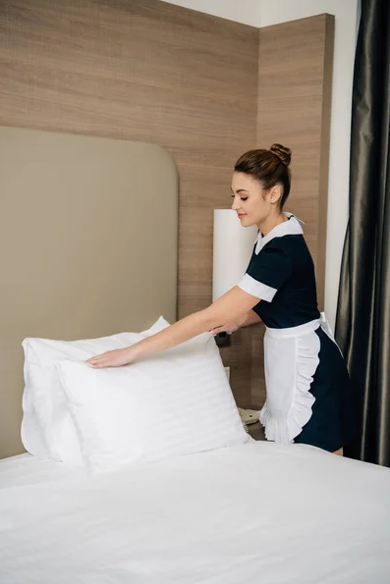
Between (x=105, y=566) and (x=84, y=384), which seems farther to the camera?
(x=84, y=384)

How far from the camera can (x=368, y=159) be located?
10.2 feet

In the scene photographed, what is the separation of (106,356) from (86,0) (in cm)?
137

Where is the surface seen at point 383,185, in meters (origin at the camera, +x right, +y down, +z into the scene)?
(0.78, -0.44, 3.07)

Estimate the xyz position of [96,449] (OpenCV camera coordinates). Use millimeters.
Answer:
(-299, 478, 2272)

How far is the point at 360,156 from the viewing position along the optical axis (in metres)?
3.13

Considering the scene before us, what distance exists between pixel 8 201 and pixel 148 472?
100 cm

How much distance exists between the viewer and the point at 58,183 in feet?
8.55

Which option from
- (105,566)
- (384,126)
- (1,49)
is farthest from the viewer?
(384,126)

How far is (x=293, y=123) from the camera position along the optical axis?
11.2ft

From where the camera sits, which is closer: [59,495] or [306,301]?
[59,495]

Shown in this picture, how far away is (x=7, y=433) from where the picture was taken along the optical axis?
2516mm

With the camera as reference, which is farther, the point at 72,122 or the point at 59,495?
the point at 72,122

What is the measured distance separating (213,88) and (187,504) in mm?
1963

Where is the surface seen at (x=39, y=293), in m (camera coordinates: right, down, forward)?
(-0.53, 0.01, 2.57)

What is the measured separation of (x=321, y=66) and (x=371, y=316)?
3.67 feet

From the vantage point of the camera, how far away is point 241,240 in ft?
10.2

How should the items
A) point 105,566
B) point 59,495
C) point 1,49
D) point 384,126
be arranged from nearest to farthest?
point 105,566 → point 59,495 → point 1,49 → point 384,126

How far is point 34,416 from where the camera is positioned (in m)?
2.49

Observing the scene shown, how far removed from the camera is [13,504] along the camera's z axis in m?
2.03

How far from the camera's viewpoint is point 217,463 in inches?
92.1

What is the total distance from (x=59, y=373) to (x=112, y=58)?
1.30 m

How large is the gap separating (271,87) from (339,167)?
51 centimetres
